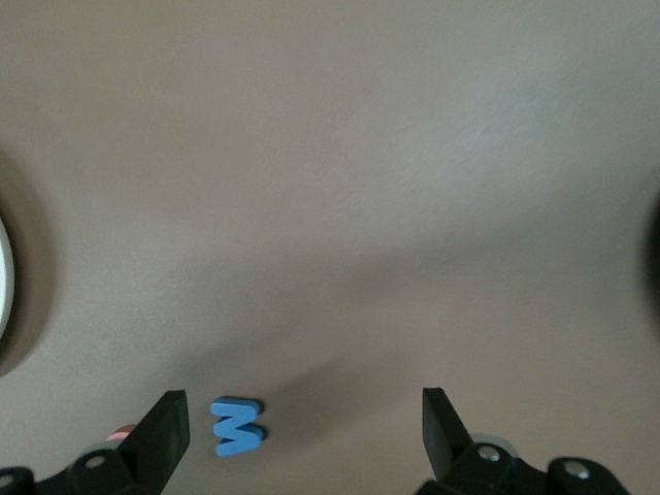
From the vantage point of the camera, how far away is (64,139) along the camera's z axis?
10.60 inches

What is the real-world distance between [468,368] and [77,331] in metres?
0.27

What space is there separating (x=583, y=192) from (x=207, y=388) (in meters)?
0.28

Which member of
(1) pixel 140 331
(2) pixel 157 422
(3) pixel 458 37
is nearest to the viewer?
(2) pixel 157 422

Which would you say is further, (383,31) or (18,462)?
(18,462)

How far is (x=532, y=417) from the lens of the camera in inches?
10.54

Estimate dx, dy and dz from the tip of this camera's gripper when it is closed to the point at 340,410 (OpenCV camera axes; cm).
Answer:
(1.7, 5.1, 11.0)

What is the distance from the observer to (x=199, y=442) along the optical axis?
0.28 m

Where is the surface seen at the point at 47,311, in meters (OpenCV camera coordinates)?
(-0.200, 0.044, 0.278)

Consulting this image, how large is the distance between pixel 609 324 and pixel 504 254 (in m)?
0.08

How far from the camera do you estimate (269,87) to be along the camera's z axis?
26.1 cm

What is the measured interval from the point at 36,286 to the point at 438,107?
301mm

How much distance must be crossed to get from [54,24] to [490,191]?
31.0cm

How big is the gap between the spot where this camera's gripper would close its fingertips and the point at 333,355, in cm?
10.9

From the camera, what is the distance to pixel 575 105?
9.97 inches

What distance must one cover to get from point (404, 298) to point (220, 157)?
15.5cm

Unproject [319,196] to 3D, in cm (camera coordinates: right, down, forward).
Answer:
(-0.9, -3.5, 26.4)

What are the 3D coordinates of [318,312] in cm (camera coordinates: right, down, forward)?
(-0.9, 4.3, 27.0)

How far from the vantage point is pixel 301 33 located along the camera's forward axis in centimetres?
25.8

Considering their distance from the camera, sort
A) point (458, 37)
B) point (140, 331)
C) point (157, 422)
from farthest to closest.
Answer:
point (140, 331) → point (458, 37) → point (157, 422)

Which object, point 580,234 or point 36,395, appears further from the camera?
point 36,395

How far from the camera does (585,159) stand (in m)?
0.26

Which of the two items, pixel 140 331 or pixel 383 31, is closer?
pixel 383 31

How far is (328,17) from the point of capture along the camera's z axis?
0.26 m

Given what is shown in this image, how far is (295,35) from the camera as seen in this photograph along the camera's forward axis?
25.8cm

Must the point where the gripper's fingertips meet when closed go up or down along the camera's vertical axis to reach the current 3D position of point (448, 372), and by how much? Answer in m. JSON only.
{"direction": "down", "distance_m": 0.024}

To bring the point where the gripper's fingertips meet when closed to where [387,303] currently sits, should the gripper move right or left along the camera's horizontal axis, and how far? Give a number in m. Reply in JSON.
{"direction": "right", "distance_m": 0.048}
